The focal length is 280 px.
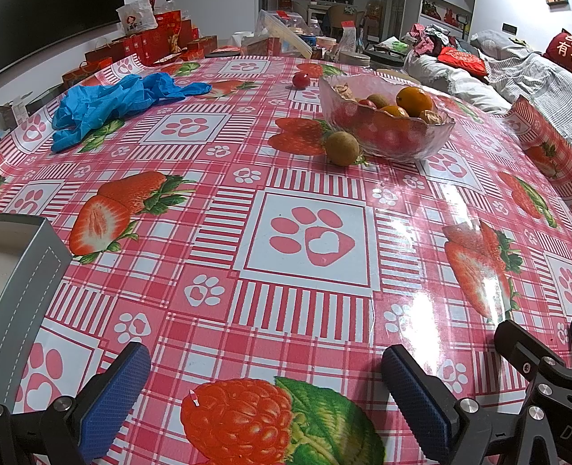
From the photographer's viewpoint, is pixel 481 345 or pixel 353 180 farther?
pixel 353 180

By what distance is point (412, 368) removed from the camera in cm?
8.4

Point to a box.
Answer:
(6, 300)

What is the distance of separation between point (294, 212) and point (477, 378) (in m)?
0.14

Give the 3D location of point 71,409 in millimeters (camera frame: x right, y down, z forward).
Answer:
(-64, 51, 51)

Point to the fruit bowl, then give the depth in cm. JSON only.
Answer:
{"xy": [385, 116], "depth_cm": 17.9}

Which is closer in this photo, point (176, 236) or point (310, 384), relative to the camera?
point (310, 384)

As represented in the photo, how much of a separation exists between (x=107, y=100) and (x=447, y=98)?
0.54 m

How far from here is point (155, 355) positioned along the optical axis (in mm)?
103

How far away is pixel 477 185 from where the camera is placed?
21.8cm

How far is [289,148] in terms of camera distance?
221 millimetres

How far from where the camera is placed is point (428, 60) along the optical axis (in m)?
1.68

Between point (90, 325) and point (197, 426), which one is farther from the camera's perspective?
point (90, 325)

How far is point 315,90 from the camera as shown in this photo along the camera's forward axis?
33.4 centimetres

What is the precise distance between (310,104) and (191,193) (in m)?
0.19

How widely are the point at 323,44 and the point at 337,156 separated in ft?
3.66

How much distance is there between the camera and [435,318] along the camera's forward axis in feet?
0.41

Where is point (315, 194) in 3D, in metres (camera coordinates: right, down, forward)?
(0.019, -0.025, 0.181)

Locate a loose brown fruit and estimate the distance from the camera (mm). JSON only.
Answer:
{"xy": [344, 148], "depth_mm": 194}

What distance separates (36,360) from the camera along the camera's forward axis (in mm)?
88
